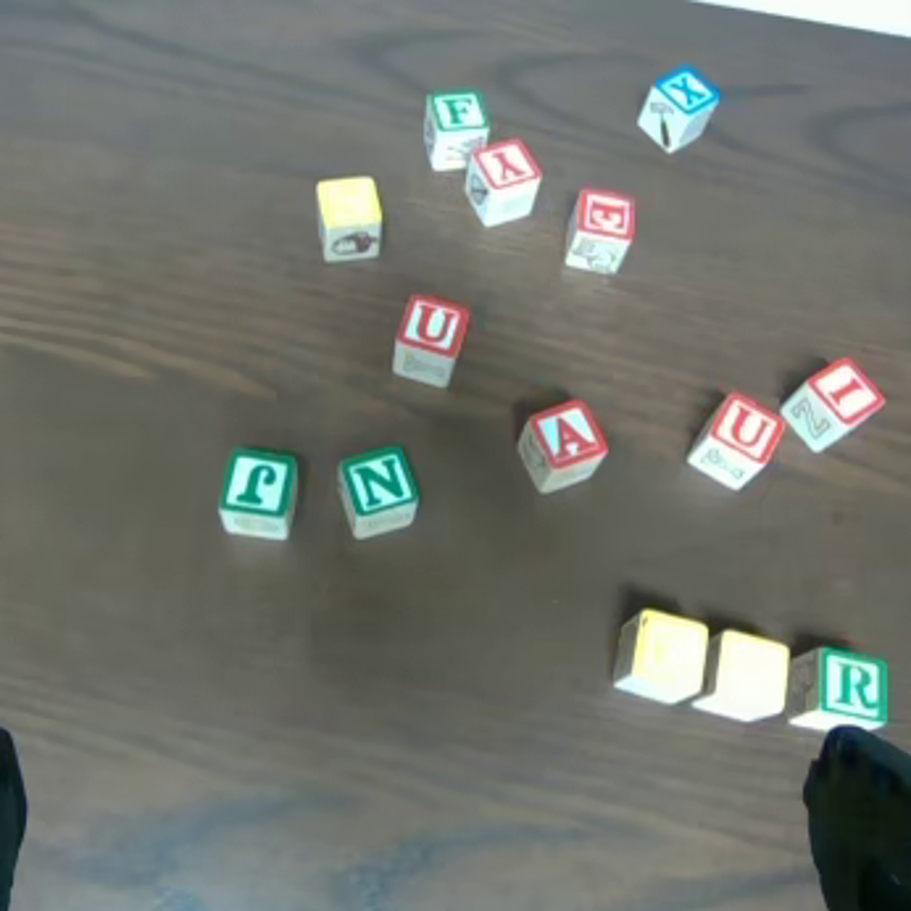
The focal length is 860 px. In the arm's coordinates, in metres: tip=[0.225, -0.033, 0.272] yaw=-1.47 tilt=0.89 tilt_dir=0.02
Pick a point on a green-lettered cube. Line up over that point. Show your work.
Green-lettered cube: pixel (259, 488)
Where the gripper would land: (337, 838)
Error right in the picture ≈ -0.040 m
Error up in the picture ≈ 0.141 m
Picture right, in the arm's axes = (cos(yaw), sin(yaw)) = (cos(-1.47), sin(-1.47)) = (0.101, -0.995)
Picture up, in the arm's axes = (-sin(yaw), cos(yaw)) = (0.995, 0.101)
Move = error right × picture right + error up × picture up = -0.040 × (0.101, -0.995) + 0.141 × (0.995, 0.101) = (0.136, 0.054) m
Target = tip + move = (0.225, -0.033) + (0.136, 0.054) = (0.361, 0.021) m
Length of the move = √(0.136² + 0.054²) = 0.146 m
Lined up already (within 0.02 m)? 0.146 ≥ 0.02, so no
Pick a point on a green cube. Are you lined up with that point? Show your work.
Green cube: pixel (838, 680)
Where the gripper would land: (337, 838)
Error right in the picture ≈ 0.210 m
Error up in the picture ≈ 0.062 m
Picture right, in the arm's axes = (cos(yaw), sin(yaw)) = (cos(-1.47), sin(-1.47)) = (0.101, -0.995)
Picture up, in the arm's axes = (-sin(yaw), cos(yaw)) = (0.995, 0.101)
Move = error right × picture right + error up × picture up = 0.210 × (0.101, -0.995) + 0.062 × (0.995, 0.101) = (0.083, -0.203) m
Target = tip + move = (0.225, -0.033) + (0.083, -0.203) = (0.308, -0.236) m
Length of the move = √(0.083² + (-0.203)²) = 0.219 m
Lined up (within 0.02 m)? 0.219 ≥ 0.02, so no
